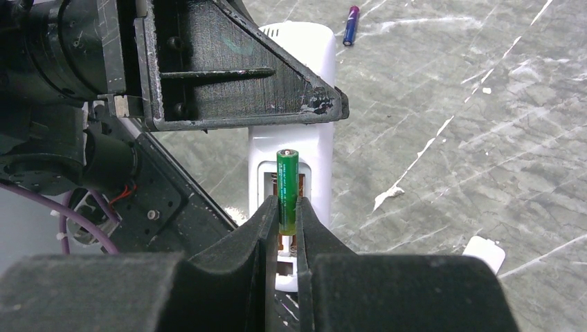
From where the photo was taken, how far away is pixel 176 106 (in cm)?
13.7

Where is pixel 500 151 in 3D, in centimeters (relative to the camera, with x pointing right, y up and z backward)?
(17.6, 1.2, -26.0)

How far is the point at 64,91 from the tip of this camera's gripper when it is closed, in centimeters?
14.2

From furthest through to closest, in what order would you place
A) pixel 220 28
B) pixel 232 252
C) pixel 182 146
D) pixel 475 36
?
pixel 182 146, pixel 475 36, pixel 220 28, pixel 232 252

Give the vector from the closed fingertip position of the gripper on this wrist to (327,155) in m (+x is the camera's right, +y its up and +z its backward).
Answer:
(0.020, 0.023, -0.004)

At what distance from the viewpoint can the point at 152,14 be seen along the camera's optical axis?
0.127m

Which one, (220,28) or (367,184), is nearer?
(220,28)

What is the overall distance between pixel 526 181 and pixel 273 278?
0.246 m

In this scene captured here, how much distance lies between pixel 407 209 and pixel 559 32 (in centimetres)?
21.1

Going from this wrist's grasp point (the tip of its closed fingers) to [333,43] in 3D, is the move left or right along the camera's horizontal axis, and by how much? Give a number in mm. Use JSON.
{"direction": "right", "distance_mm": 23}

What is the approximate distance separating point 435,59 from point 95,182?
1.208 feet

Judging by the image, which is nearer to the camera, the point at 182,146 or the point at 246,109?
the point at 246,109

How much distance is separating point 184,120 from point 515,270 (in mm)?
268

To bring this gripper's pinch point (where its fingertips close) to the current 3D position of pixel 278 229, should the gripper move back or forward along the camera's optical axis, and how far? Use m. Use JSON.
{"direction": "back", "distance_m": 0.018}

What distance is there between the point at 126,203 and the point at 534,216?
0.405 m

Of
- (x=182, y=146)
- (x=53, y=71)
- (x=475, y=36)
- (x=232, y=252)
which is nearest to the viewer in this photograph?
(x=232, y=252)

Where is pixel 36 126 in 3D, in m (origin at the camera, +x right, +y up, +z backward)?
(-0.207, 0.030, -0.234)

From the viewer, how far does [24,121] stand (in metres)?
0.198

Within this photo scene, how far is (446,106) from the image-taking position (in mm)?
282

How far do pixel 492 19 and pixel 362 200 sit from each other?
0.217 metres

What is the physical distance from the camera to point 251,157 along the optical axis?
6.11 inches

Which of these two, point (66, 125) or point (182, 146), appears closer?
point (66, 125)

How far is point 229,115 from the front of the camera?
0.141m

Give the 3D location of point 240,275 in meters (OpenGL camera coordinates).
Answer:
(-0.010, -0.020, -0.054)

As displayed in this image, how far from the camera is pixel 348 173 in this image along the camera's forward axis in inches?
11.53

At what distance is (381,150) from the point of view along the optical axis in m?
0.289

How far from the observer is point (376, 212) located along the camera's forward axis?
277 millimetres
